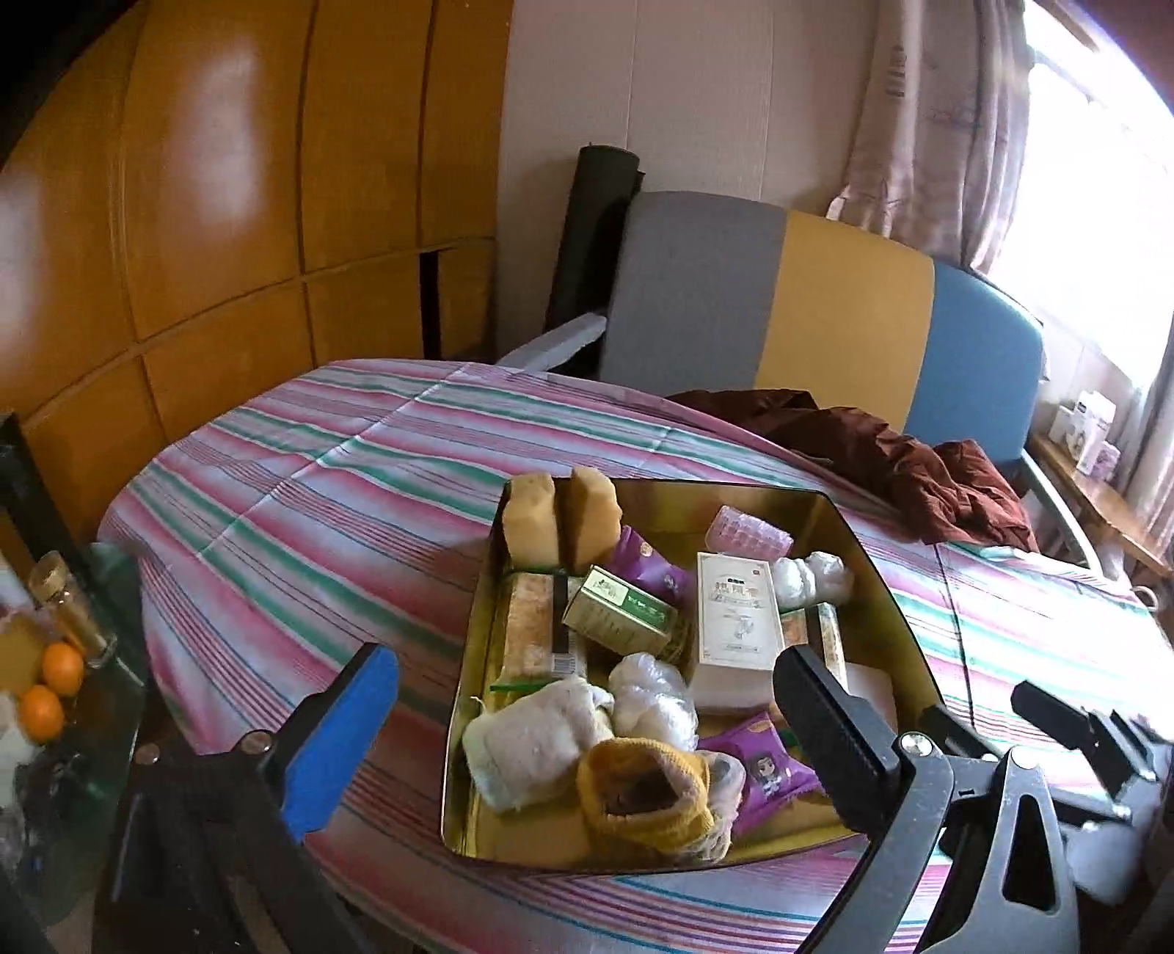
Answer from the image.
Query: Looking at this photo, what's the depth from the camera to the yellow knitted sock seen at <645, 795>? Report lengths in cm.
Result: 15.8 cm
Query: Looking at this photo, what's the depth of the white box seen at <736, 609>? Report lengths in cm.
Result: 25.1 cm
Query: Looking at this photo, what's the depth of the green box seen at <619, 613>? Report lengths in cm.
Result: 25.5 cm
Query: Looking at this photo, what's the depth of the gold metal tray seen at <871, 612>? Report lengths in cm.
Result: 28.0 cm
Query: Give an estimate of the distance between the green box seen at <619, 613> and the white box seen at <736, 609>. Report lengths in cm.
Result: 6.9 cm
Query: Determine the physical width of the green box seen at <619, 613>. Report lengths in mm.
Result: 40 mm
